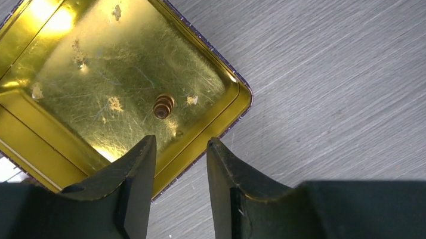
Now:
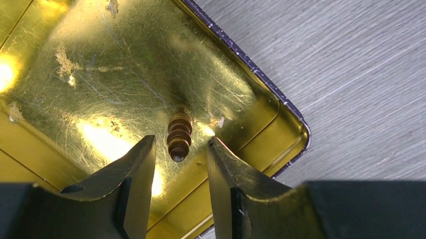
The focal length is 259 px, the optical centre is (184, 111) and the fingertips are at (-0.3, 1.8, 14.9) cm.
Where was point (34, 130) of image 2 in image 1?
[50, 106]
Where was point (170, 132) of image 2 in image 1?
[156, 102]
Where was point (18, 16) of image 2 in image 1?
[46, 19]
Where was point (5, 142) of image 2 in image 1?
[25, 116]
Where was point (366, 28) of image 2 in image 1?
[298, 31]
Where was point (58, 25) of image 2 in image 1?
[75, 25]
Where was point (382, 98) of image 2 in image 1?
[315, 83]
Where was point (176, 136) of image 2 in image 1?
[161, 102]
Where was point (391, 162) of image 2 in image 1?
[329, 135]
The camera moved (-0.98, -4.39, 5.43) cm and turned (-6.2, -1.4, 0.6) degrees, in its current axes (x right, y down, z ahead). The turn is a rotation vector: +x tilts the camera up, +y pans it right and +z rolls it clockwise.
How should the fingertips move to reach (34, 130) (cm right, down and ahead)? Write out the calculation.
Same point in image 1: (50, 106)
Lens distortion: small
Corrected for the turn = (50, 106) rotated by (6.2, 1.4, -0.6) degrees = (57, 79)
Disparity in y = 79 - 130 = -51 px
Pixels from centre = 79 - 111 = -32 px
Depth = (focal length * move down - pixels from centre * move ahead) / disparity = (259 * (-4.39) - (-32) * 5.43) / (-51) = (-1137.01 - (-173.76)) / (-51) = -963.25 / (-51) = 18.9 cm
Right of the camera: about -11.1 cm
Down from the camera: about 1.5 cm
Offset = (right, down, depth) - fingertips = (-11.1, 1.5, 18.9) - (-0.3, 1.8, 14.9) = (-10.8, -0.3, 4.0) cm
Between the fingers? no
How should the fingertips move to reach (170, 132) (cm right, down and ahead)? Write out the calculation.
Same point in image 1: (156, 102)
Lens distortion: small
Corrected for the turn = (156, 102) rotated by (6.2, 1.4, -0.6) degrees = (162, 74)
Disparity in y = 74 - 132 = -58 px
Pixels from centre = 74 - 111 = -37 px
Depth = (focal length * move down - pixels from centre * move ahead) / disparity = (259 * (-4.39) - (-37) * 5.43) / (-58) = (-1137.01 - (-200.91)) / (-58) = -936.1 / (-58) = 16.1 cm
Right of the camera = (x - centre x) * depth / focal length = (170 - 184) * 16.1 / 259 = -0.9 cm
Down from the camera = (y - centre y) * depth / focal length = (132 - 111) * 16.1 / 259 = 1.3 cm
Offset = (right, down, depth) - fingertips = (-0.9, 1.3, 16.1) - (-0.3, 1.8, 14.9) = (-0.6, -0.5, 1.2) cm
Between the fingers? maybe
